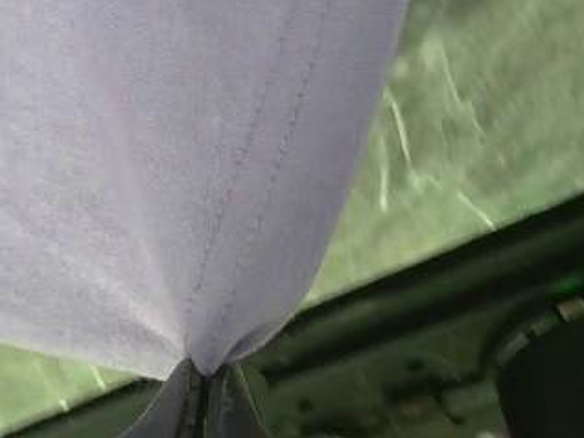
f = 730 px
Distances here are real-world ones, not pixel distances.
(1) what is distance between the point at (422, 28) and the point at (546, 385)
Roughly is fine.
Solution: ~10 cm
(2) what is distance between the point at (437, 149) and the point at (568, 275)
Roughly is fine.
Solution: ~6 cm
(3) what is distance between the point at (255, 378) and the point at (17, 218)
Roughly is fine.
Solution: ~10 cm
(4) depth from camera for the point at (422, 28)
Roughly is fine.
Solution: ~17 cm
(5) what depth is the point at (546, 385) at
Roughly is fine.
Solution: ~20 cm
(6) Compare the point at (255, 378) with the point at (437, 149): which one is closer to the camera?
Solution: The point at (437, 149)
